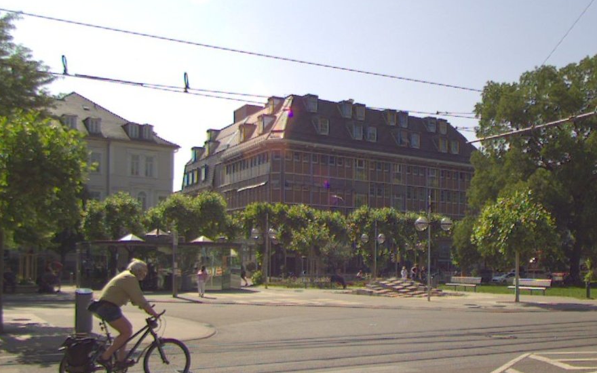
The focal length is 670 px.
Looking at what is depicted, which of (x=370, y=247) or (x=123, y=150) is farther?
(x=123, y=150)

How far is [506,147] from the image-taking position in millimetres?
56706

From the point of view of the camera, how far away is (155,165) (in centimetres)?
7424

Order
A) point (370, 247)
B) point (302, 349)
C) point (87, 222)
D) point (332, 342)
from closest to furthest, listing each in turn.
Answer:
point (302, 349), point (332, 342), point (87, 222), point (370, 247)

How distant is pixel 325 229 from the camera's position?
58.6 metres

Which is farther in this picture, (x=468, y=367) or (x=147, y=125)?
(x=147, y=125)

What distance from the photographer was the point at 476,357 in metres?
11.2

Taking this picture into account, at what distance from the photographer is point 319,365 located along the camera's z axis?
36.9 feet

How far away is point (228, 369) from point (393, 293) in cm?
2411

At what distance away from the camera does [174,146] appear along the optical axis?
75493 millimetres

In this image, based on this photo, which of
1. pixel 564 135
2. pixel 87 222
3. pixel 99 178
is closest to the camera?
pixel 87 222

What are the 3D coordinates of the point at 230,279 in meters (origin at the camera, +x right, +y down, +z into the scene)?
(-4.16, 5.64, 42.36)

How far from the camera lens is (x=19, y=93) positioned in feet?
126

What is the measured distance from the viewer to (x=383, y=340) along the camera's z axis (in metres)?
14.6

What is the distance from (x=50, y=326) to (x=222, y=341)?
18.3ft

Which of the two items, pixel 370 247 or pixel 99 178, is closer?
pixel 370 247

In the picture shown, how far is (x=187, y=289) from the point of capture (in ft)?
128

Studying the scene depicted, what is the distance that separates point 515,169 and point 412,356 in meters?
50.8

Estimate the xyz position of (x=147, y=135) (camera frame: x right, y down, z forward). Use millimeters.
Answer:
(-15990, -5060, 74730)

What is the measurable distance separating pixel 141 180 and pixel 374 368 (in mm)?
65415

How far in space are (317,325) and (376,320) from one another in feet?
6.46

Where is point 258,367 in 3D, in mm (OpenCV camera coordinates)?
(-651, 2909, 11076)

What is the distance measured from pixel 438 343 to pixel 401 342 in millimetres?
894
